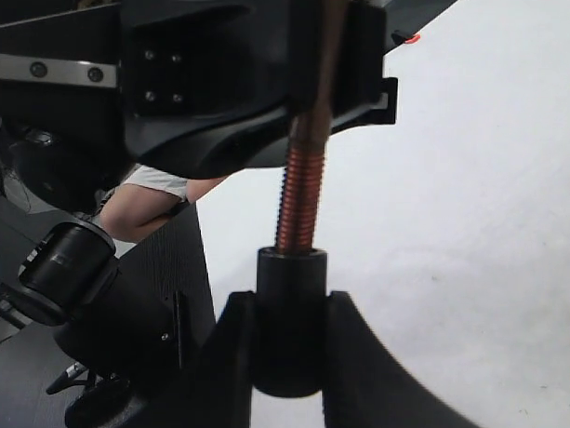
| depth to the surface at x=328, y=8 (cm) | 9.3 |
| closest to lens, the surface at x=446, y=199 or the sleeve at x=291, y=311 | sleeve at x=291, y=311 |
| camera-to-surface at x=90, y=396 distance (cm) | 48.8 |
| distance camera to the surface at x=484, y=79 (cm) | 51.8 |
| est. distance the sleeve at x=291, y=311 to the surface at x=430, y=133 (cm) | 44.8 |
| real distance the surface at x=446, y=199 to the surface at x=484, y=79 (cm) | 18.8 |
